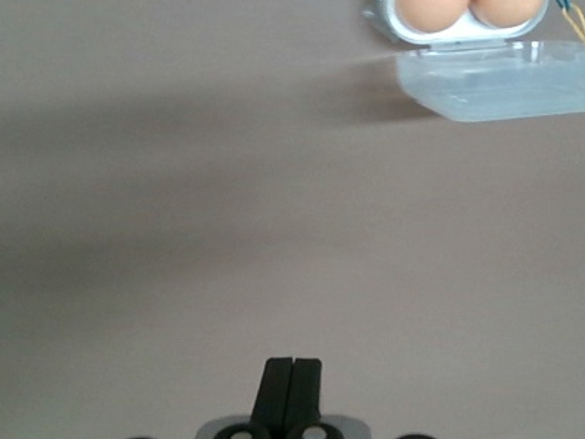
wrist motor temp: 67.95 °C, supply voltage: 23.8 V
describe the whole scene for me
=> A mostly empty grey-brown surface with soft shadows across it. At the top right is an open plastic carton holding brown eggs, with part of something yellow and teal at the corner. The black gripper is at the bottom of the view with its fingers together.
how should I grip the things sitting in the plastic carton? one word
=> Gently
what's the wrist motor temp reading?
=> 67.95 °C
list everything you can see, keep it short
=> two eggs, open clear plastic carton, black gripper, grey surface, bit of a yellow item
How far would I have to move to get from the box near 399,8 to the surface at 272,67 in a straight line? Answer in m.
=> 0.092m
